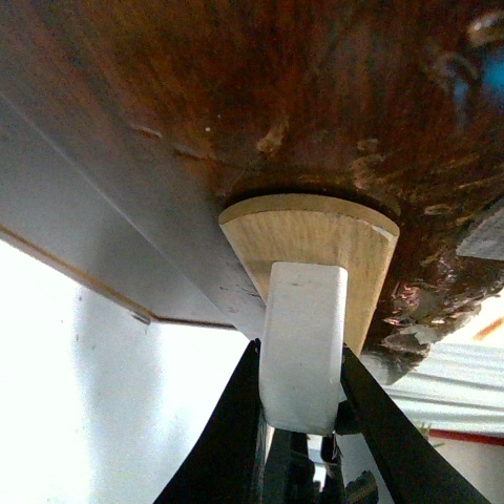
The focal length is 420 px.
Query: Figure out the length of the white handle post at (x=302, y=340). Tell me briefly.
Result: About 3.1 centimetres, I think.
Query: Say the depth of the tan plate at (x=309, y=225). Tell me briefly.
Result: Looks like 6.5 centimetres.
Query: Distance of the white handle post at (x=302, y=340) relative to the tan plate at (x=309, y=225)? Tell me briefly.
Result: Roughly 2.0 centimetres in a straight line.
